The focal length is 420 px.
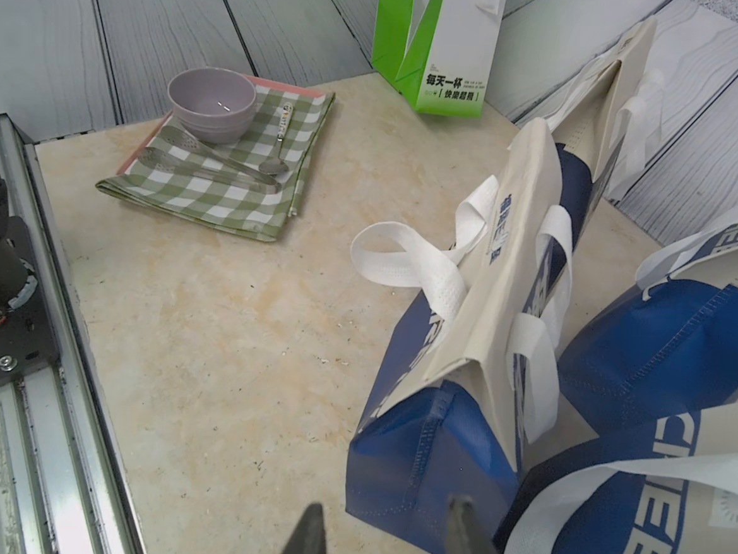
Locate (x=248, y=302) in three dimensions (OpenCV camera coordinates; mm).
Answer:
(-128, 25, 464)

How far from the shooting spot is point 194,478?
367mm

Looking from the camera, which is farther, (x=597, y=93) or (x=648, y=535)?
(x=597, y=93)

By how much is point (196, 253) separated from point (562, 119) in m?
0.400

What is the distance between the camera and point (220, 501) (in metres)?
0.358

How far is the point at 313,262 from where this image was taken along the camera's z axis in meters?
0.500

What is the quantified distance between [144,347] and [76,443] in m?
0.090

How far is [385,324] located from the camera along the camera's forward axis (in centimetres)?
46.1

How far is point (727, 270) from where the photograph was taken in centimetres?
28.2

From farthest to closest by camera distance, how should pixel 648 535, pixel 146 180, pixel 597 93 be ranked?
pixel 146 180, pixel 597 93, pixel 648 535

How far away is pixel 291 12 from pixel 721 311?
703 millimetres

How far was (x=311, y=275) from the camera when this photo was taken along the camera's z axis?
489mm

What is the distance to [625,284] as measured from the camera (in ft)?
1.700

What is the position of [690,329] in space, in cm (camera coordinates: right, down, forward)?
(24.7, 3.7, 31.3)

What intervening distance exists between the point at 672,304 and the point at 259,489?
0.360m

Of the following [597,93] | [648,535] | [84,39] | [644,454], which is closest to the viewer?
[648,535]

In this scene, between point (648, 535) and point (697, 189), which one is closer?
point (648, 535)

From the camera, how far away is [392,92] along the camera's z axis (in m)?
0.715

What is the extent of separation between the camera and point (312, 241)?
516 mm

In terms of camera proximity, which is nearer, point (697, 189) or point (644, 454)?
point (644, 454)

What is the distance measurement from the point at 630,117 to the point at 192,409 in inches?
17.55

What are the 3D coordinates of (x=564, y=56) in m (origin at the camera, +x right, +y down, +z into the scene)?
(0.307, -0.321, 0.641)

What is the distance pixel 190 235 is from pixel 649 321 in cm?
47.7
